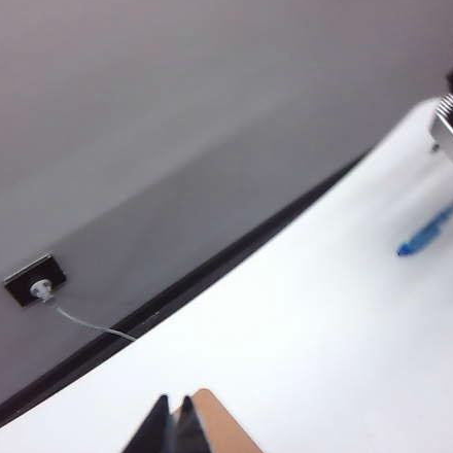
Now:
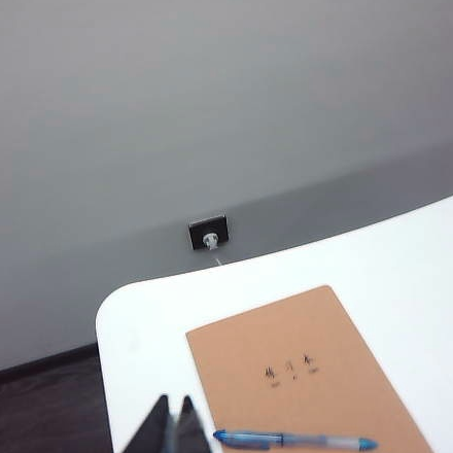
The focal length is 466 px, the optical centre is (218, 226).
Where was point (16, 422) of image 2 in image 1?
out of view
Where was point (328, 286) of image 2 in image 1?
[209, 391]
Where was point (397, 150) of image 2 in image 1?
[237, 121]
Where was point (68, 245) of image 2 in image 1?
out of view
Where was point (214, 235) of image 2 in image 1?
[44, 281]
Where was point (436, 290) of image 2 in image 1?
[347, 347]
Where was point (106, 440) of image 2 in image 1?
out of view
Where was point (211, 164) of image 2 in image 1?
[5, 201]
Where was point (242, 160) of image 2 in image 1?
[49, 184]
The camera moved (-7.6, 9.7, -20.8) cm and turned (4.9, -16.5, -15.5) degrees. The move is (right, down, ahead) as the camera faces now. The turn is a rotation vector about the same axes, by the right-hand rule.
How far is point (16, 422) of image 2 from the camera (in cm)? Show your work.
Match in image 1: out of view, so can't triangulate
Estimated depth ≈ 120.8 cm
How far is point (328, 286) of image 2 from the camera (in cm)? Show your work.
Match in image 1: (209, 391)
Lens distortion: small
Without the rotation = (209, 391) rotated by (-4.9, 16.5, 15.5) degrees = (294, 451)
Shift in y = 451 - 286 = 165 px
Pixels from centre = 451 - 226 = 225 px
Depth = (focal length · move down - pixels from centre · move ahead) / shift = (466 · 9.7 - 225 · (-20.8)) / 165 = (4520.2 - (-4680)) / 165 = 9200.2 / 165 = 55.8 cm
